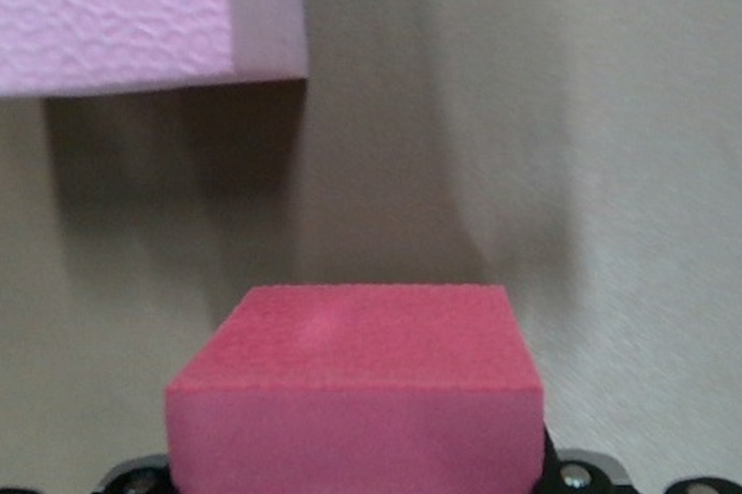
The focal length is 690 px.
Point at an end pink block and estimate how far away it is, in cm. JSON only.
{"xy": [355, 428], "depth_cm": 10.6}
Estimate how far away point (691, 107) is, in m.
0.167
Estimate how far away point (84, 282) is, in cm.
17.8
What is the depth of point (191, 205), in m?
0.174
